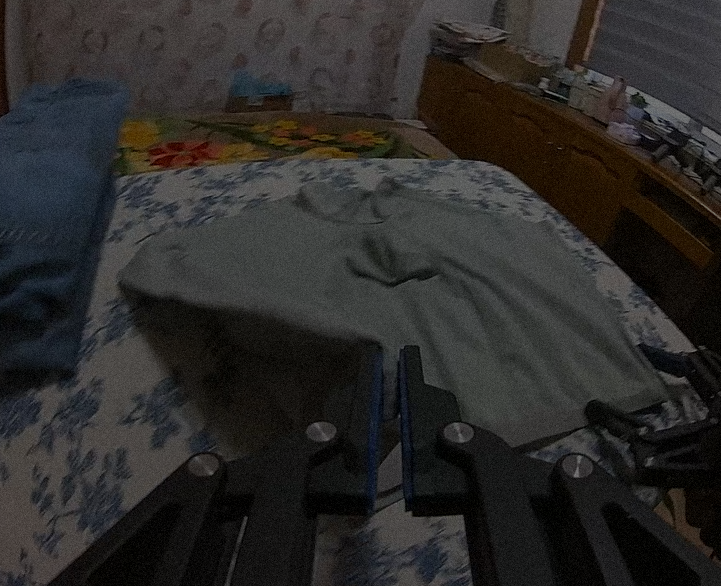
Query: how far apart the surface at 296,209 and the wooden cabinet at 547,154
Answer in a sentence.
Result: distance from the surface at 296,209 to the wooden cabinet at 547,154 is roughly 142.8 centimetres
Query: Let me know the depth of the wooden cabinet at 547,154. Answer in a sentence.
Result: The camera sees the wooden cabinet at 547,154 at a depth of 139.3 centimetres.
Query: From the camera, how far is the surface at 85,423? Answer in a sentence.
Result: In camera coordinates, the surface at 85,423 has a depth of 16.9 centimetres.
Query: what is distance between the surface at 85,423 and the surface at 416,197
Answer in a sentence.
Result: Going straight from the surface at 85,423 to the surface at 416,197 covers 37.3 centimetres.
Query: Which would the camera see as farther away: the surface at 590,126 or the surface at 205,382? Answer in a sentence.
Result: In terms of distance to the camera, between the surface at 590,126 and the surface at 205,382 the larger belongs to the surface at 590,126.
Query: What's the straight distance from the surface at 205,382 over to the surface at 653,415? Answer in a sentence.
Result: The surface at 653,415 lies at a distance from the surface at 205,382 of about 32.6 centimetres.
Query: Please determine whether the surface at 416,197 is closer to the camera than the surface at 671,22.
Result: yes
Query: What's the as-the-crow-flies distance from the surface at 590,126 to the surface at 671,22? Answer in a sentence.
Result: A straight line from the surface at 590,126 to the surface at 671,22 would be 76.7 centimetres long.
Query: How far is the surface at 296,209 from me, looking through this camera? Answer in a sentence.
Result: The surface at 296,209 lies at roughly 35.7 centimetres from the camera.
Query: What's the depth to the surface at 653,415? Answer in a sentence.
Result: From the viewpoint of this photo, the surface at 653,415 is 22.7 centimetres away.
